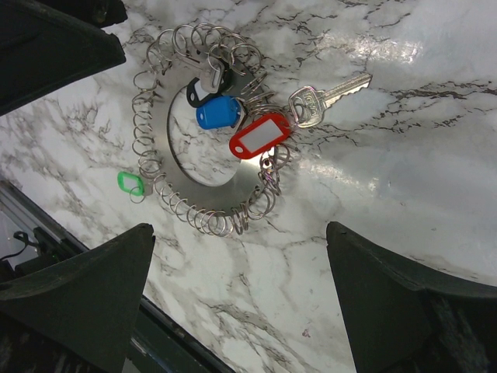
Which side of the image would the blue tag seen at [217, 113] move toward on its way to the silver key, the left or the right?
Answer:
right
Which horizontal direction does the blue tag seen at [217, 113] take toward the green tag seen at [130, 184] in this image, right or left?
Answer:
left
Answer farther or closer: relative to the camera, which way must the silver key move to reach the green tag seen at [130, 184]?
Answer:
farther
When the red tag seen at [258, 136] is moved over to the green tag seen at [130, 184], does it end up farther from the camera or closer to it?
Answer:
farther
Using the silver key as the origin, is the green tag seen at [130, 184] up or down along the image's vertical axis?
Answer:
down
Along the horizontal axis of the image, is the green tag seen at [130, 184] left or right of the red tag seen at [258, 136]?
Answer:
left
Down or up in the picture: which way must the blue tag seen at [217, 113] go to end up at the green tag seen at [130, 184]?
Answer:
down
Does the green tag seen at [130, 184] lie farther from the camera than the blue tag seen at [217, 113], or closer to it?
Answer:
farther
